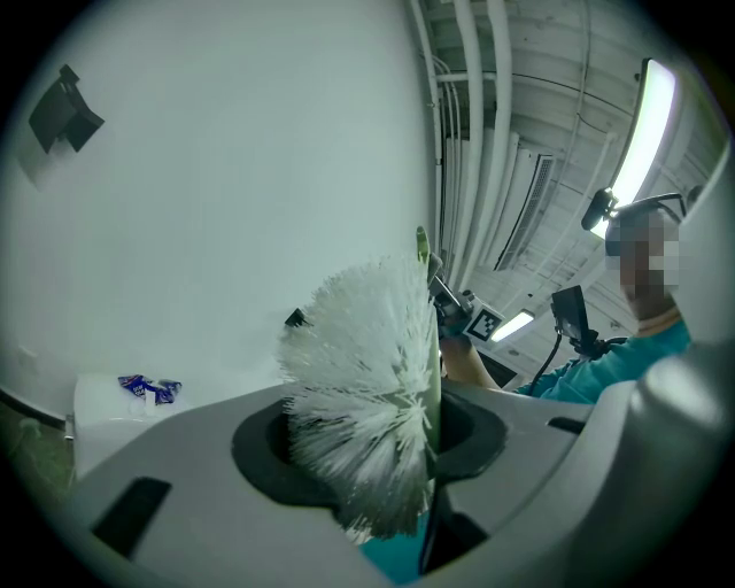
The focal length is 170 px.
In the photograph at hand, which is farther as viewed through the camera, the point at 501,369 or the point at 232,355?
the point at 501,369

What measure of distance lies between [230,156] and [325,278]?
2.106 feet

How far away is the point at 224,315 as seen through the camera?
538 millimetres

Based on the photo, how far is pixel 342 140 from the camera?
0.573 m

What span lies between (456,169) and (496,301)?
207.3cm

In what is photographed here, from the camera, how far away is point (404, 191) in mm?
1046

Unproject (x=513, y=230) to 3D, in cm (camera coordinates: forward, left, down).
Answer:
(116.3, -125.5, -53.7)

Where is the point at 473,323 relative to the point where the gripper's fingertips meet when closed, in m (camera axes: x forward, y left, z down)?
(0.159, -0.177, -0.001)

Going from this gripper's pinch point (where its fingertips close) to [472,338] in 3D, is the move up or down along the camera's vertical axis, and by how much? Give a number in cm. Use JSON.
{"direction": "down", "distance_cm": 2.8}

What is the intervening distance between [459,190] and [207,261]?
1.678m

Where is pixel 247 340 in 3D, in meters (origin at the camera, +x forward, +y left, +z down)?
(0.654, 0.517, 0.206)

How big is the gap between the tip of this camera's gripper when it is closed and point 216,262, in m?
0.618

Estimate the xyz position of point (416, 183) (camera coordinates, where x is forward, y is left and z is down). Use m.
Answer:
(1.102, -0.361, -0.797)

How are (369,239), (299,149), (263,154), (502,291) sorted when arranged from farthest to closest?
(502,291), (369,239), (299,149), (263,154)

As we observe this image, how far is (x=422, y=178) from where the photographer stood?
1.135m

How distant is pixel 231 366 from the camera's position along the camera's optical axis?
62.4 cm

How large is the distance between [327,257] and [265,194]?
0.402 metres

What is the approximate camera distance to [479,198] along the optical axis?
1.125 metres

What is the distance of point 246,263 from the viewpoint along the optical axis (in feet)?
1.766

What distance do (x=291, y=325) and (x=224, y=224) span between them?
0.538 metres

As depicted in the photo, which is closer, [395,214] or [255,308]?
[255,308]

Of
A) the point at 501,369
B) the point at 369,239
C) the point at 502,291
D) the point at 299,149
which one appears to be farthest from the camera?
the point at 501,369

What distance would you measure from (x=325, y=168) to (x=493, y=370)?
4725mm

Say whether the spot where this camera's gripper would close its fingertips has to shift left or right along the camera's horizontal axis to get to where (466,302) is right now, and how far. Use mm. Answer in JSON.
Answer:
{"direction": "right", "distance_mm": 178}

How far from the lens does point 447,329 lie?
0.291m

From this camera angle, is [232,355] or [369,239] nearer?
[232,355]

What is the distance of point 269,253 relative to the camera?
1.941 ft
